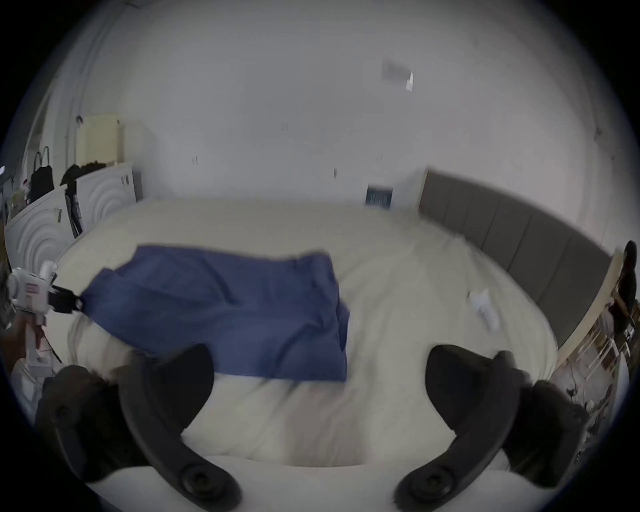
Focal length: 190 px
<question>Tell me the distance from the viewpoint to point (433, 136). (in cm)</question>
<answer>97.6 centimeters.</answer>
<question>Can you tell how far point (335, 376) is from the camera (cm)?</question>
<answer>23.2 centimeters.</answer>
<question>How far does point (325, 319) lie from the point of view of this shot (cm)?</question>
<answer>29.6 centimeters.</answer>
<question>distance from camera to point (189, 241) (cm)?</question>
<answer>51.9 centimeters.</answer>
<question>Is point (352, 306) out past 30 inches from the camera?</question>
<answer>No.</answer>
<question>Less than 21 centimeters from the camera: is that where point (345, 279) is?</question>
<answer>No.</answer>
